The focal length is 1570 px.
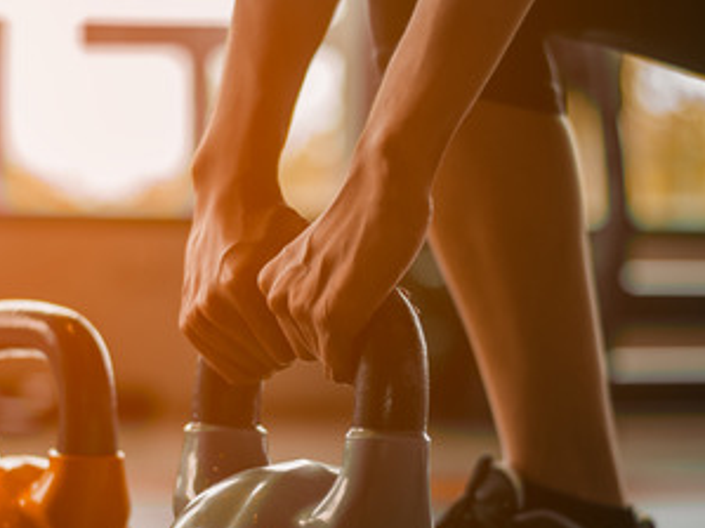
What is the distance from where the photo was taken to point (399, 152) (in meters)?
0.81

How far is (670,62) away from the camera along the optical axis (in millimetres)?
1168

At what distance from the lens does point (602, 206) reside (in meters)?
3.75

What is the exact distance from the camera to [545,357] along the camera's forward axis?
3.67 ft

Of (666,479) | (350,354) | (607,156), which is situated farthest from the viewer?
(607,156)

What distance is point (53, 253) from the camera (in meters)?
4.23

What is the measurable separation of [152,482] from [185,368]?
1872 mm

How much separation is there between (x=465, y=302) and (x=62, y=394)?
30 cm

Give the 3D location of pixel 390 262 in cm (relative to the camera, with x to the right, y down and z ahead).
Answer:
(2, 0, 78)

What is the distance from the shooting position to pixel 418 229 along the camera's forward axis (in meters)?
0.80

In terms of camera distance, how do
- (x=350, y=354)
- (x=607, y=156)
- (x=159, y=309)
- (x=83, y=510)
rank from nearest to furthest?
1. (x=350, y=354)
2. (x=83, y=510)
3. (x=607, y=156)
4. (x=159, y=309)

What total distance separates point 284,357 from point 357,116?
3449mm

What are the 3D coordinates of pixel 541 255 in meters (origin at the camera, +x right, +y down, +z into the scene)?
(0.13, -0.01, 1.12)

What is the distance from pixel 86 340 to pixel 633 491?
1.67m

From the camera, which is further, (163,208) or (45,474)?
(163,208)

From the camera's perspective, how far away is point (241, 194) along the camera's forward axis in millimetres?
896

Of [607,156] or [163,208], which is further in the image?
[163,208]

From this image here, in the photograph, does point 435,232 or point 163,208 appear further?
point 163,208

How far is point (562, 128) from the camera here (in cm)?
116

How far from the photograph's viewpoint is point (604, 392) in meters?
1.15

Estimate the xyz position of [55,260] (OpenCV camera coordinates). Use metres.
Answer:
(-0.80, -0.01, 4.23)

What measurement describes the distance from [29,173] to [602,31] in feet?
10.5

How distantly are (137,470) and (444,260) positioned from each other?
1.60 meters
